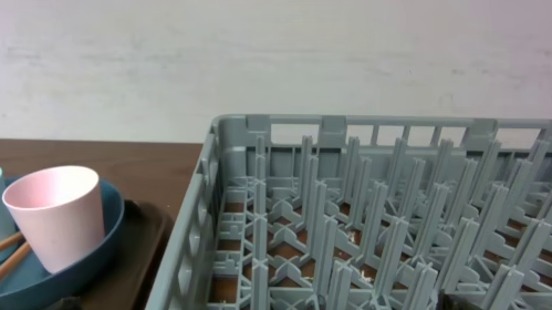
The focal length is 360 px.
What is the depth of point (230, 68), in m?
0.548
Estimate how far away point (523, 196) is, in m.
0.423
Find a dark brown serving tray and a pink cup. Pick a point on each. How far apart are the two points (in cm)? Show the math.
Dark brown serving tray: pixel (114, 297), depth: about 31.2 cm
Pink cup: pixel (50, 196), depth: about 33.0 cm
Gap in the image plane: about 11.0 cm
Depth gap = 33.0 - 31.2 = 1.8 cm
Straight-line distance = sqrt(gap in the image plane^2 + depth gap^2) = sqrt(11.0^2 + 1.8^2) = 11.1 cm
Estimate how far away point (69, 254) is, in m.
0.311
